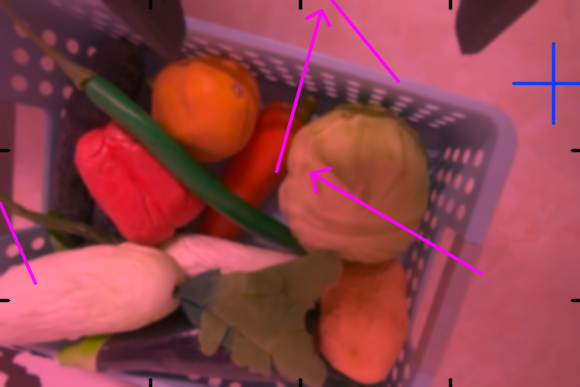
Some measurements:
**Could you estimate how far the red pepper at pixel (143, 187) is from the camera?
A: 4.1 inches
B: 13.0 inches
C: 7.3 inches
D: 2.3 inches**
C: 7.3 inches

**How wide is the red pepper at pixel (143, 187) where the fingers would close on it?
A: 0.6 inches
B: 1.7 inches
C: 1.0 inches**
B: 1.7 inches

